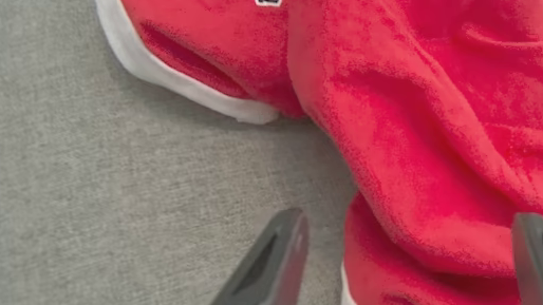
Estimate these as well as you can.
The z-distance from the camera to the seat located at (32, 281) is 15.7 centimeters.
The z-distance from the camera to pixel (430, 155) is 13.0 centimeters.
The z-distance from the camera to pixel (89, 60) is 21.2 centimeters.
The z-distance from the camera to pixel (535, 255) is 8.6 centimeters.
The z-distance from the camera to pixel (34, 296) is 15.4 centimeters.
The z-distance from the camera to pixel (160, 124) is 19.2 centimeters.
